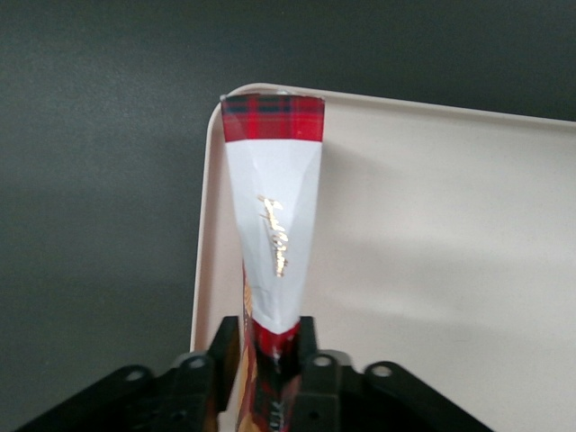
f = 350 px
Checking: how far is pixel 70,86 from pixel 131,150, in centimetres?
about 5.7 cm

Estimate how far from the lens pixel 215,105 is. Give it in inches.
about 9.2 in

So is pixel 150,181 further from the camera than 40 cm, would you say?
no

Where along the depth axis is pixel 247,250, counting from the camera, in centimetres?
about 13.9 cm

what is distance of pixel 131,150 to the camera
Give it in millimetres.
about 235 mm

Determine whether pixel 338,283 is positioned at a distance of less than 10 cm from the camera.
no

